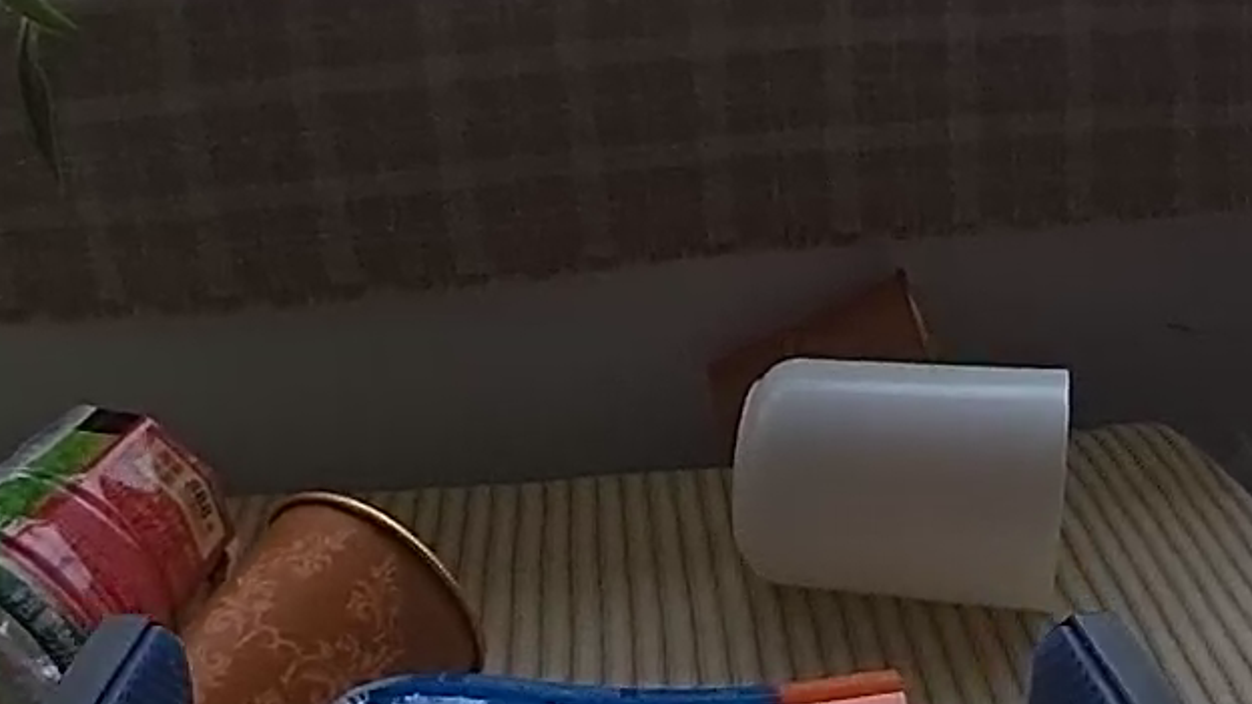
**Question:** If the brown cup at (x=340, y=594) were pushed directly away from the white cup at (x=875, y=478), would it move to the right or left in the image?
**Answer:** Left

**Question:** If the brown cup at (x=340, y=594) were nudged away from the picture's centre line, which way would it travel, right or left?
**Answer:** Left

